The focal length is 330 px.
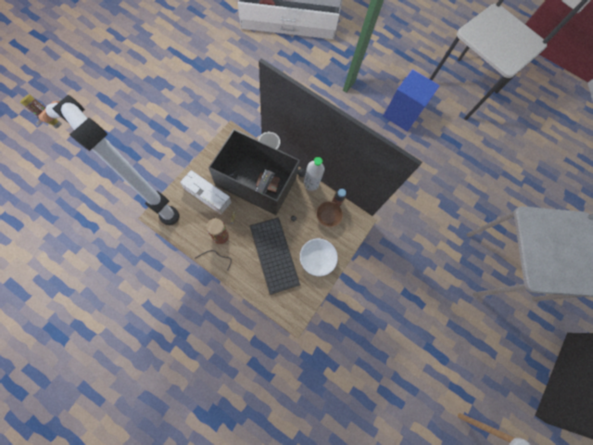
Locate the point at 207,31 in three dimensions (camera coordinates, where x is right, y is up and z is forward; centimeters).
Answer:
(-66.8, 142.9, 245.3)

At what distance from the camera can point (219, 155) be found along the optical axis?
1.308 metres

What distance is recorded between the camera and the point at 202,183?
136.2 cm

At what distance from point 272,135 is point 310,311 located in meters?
0.751

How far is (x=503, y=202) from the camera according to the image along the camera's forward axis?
2.215m

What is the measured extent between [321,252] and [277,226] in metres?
0.216

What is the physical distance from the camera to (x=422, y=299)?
6.466 feet

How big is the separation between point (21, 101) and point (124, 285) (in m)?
1.078

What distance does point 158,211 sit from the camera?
1204 mm

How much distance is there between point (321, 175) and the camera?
133.2 centimetres

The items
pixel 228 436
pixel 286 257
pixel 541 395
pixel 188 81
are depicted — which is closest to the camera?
pixel 286 257

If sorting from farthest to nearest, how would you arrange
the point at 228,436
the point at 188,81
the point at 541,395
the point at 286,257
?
the point at 188,81
the point at 541,395
the point at 228,436
the point at 286,257

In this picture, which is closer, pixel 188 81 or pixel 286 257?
pixel 286 257

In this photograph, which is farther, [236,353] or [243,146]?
[236,353]

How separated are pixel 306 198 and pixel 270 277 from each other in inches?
15.01

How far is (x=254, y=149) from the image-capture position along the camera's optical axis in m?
1.407

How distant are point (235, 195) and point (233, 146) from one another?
210 millimetres

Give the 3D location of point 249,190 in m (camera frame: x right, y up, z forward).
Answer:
(-0.183, 0.125, 1.286)

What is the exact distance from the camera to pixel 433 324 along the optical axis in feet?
6.341

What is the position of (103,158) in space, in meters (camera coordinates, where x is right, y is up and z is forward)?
(-0.544, 0.181, 0.925)

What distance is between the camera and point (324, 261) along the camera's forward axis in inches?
53.78

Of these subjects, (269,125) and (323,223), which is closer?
(323,223)

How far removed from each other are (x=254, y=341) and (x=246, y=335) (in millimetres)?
54
